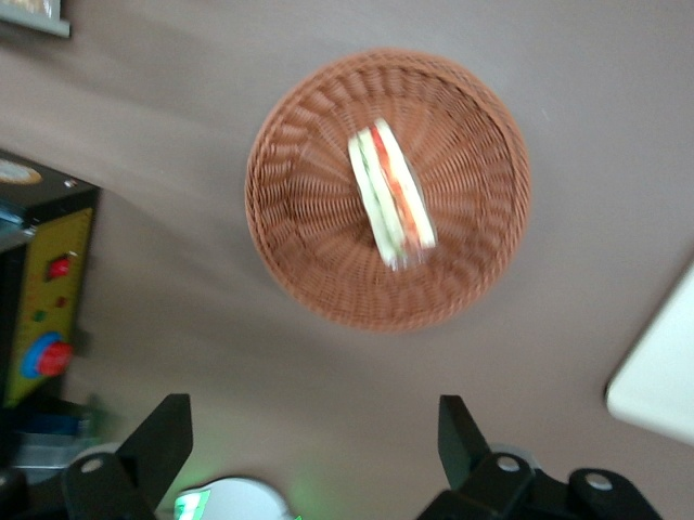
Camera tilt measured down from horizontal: 71°
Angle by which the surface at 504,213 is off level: 54°
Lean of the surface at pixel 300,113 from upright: 38°
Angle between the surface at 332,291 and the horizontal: 49°
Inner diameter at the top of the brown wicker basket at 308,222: 0.276 meters
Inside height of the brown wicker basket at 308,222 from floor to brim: 0.045 meters
